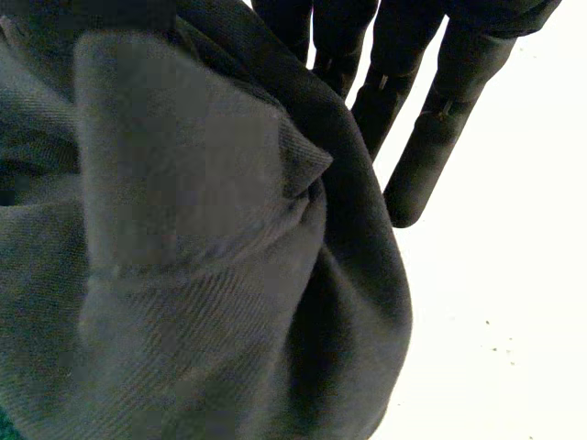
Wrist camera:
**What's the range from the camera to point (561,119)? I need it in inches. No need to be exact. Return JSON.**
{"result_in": 21}

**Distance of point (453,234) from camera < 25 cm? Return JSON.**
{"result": false}

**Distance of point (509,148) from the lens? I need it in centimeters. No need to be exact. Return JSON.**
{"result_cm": 52}

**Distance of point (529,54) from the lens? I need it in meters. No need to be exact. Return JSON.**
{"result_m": 0.52}

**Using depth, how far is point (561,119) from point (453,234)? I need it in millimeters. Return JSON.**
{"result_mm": 231}

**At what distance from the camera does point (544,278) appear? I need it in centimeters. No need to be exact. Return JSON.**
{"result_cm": 52}

